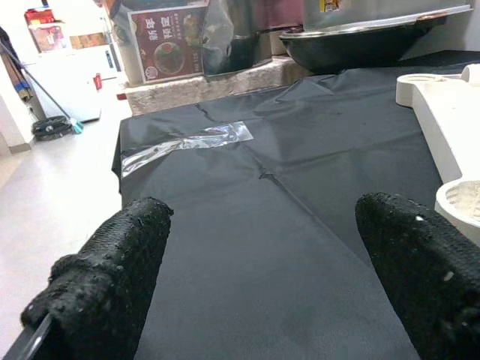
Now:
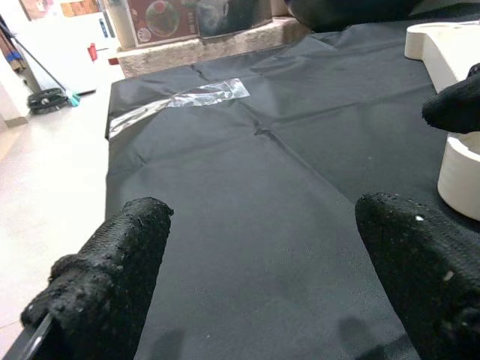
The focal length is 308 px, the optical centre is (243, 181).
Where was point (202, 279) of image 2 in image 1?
[214, 321]
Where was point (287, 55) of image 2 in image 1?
[288, 98]
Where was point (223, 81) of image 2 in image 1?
[228, 123]
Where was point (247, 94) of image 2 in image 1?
[251, 137]
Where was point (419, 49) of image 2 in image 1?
[409, 98]
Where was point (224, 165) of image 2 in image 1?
[231, 208]
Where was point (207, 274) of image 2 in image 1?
[219, 316]
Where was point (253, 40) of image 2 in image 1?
[254, 78]
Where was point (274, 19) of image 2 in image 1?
[273, 58]
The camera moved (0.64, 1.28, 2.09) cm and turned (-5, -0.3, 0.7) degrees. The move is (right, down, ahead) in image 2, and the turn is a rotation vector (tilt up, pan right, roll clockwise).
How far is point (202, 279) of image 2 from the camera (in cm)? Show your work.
Same point in image 1: (214, 321)
Lens distortion: small
With the camera's turn undone = (214, 321) rotated by (5, 0.3, -0.7) degrees = (218, 290)
Disparity in x = 218 − 202 = 16 px
Pixels from centre = 218 − 243 = -25 px
Depth = (focal length × move right − pixels from centre × move ahead) / disparity = (308 × 0.64 − (-25) × 2.09) / 16 = (197.12 − (-52.25)) / 16 = 249.37 / 16 = 15.6 cm
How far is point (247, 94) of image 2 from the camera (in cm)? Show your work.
Same point in image 1: (251, 137)
Lens distortion: small
With the camera's turn undone = (251, 137) rotated by (5, 0.3, -0.7) degrees = (252, 109)
Disparity in y = 109 − 94 = 15 px
Pixels from centre = 109 − 181 = -72 px
Depth = (focal length × move down − pixels from centre × move ahead) / disparity = (308 × 1.28 − (-72) × 2.09) / 15 = (394.24 − (-150.48)) / 15 = 544.72 / 15 = 36.3 cm
